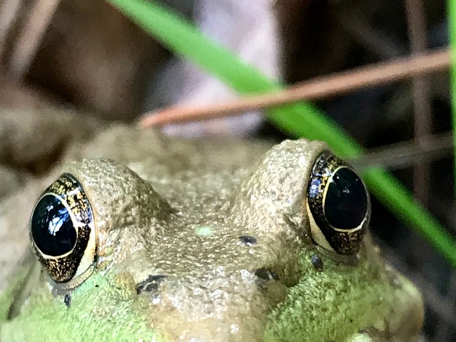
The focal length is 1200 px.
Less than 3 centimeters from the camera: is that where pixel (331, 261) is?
No.
